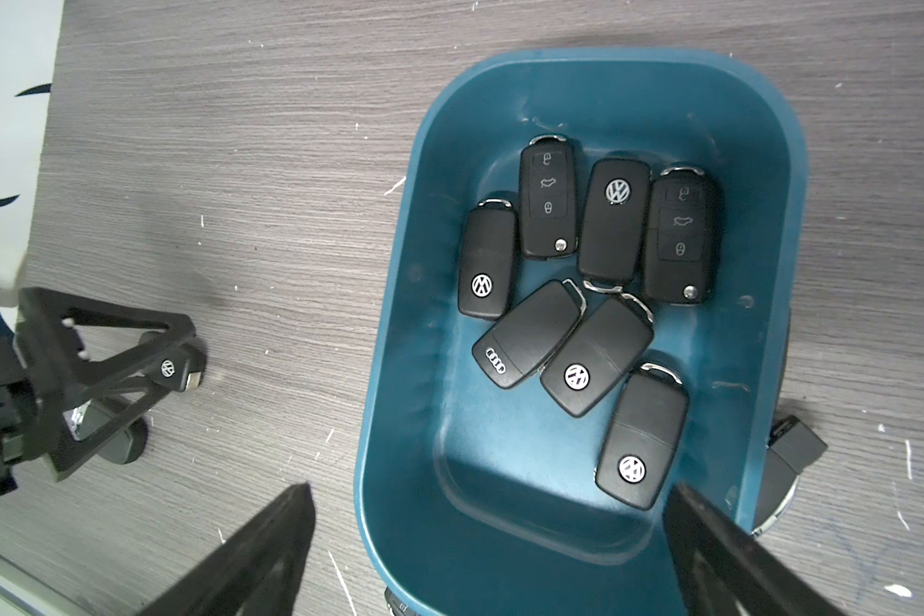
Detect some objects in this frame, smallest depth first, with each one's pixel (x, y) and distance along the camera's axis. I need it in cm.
1. black car key: [680, 254], 18.4 cm
2. black car key: [640, 445], 18.9 cm
3. black car key: [616, 202], 19.3 cm
4. black car key: [608, 344], 19.5 cm
5. black car key: [548, 211], 20.3 cm
6. black car key: [517, 345], 20.5 cm
7. black car key: [487, 263], 21.1 cm
8. blue plastic bin: [473, 496], 22.3 cm

